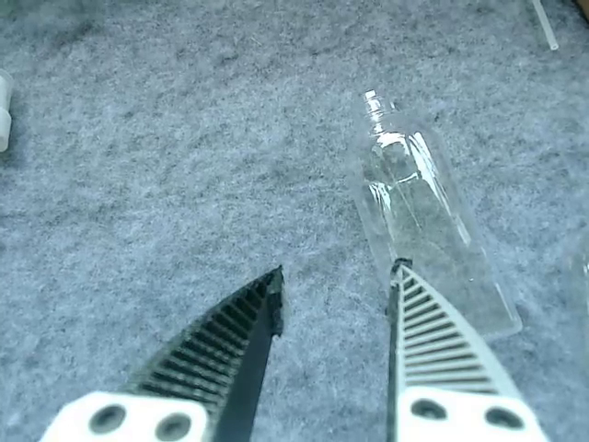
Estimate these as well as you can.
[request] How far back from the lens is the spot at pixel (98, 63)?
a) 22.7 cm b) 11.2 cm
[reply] a) 22.7 cm
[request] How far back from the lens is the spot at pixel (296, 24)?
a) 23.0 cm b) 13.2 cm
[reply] a) 23.0 cm
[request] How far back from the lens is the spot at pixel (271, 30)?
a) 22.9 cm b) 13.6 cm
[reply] a) 22.9 cm
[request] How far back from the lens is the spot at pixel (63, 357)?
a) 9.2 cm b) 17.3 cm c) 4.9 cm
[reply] b) 17.3 cm
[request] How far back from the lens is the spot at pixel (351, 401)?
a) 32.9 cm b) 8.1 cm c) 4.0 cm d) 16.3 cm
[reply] d) 16.3 cm
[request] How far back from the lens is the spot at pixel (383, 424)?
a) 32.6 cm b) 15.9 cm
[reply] b) 15.9 cm
